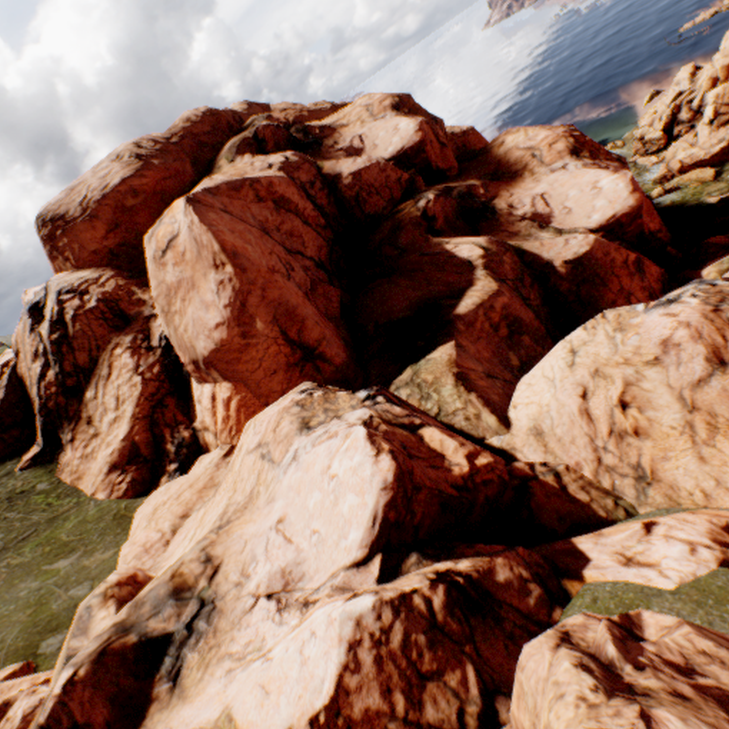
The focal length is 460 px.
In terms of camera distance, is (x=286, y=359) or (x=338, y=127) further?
(x=338, y=127)

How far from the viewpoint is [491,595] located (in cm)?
932

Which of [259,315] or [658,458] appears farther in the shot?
[259,315]

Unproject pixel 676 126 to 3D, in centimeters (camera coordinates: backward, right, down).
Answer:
(-5309, 3541, -2739)

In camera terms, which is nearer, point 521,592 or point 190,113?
point 521,592

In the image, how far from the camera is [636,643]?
11.9 ft

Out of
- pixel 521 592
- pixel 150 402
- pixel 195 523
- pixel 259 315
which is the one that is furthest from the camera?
pixel 150 402

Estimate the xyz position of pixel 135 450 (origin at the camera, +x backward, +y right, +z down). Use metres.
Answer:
(-27.00, -13.87, 5.11)

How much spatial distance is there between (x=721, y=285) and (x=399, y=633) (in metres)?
14.5

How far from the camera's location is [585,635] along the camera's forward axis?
3.94 m

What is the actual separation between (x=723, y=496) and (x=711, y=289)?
21.2ft

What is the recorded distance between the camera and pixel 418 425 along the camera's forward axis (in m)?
14.1

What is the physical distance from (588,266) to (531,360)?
7.88 metres

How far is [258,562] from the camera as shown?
1177 cm

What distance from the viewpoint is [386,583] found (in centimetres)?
940

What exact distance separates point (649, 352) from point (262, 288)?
50.7 ft

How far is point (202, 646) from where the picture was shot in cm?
1059

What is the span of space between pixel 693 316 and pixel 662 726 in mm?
13986

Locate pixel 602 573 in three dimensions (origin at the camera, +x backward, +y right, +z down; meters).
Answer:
(-9.86, 4.70, 4.12)

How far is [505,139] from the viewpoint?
38779 millimetres

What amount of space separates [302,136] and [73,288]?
865 inches

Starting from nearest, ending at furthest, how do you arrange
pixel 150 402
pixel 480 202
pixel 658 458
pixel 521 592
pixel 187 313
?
pixel 521 592 → pixel 658 458 → pixel 187 313 → pixel 150 402 → pixel 480 202

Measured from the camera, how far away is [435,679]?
7.84m
